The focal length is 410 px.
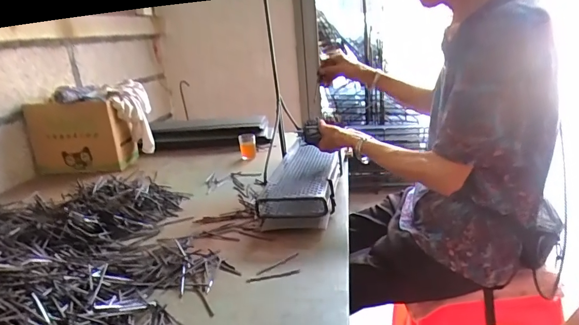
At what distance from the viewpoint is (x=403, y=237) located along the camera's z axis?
85.7 cm

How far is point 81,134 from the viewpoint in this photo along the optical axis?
4.563ft

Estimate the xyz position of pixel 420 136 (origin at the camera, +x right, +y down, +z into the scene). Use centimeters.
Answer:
(79.8, -16.0, 248.9)

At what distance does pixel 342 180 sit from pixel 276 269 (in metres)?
0.471

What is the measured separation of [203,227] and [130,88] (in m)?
0.721

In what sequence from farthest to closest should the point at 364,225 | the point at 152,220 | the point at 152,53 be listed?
the point at 152,53 → the point at 364,225 → the point at 152,220

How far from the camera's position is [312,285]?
68.6 centimetres

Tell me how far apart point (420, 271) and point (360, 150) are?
0.282m

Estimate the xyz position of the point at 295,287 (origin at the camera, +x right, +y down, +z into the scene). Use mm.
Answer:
(11, 212, 688)

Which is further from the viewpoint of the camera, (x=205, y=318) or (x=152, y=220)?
(x=152, y=220)

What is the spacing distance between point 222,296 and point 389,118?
2204mm

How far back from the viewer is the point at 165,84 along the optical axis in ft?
8.934

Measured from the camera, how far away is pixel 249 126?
1533 mm

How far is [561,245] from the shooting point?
872 millimetres

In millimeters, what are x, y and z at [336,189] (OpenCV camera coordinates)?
(131, 75, 1127)

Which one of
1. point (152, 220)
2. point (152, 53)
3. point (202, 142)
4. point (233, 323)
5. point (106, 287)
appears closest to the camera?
point (233, 323)

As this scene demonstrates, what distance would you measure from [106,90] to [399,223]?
41.42 inches

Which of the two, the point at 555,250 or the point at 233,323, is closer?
the point at 233,323

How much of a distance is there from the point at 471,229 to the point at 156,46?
6.978 feet

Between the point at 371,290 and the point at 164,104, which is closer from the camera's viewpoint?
the point at 371,290

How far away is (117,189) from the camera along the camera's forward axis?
3.417 feet

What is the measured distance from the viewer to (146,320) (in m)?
0.628

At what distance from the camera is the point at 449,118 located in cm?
74.5
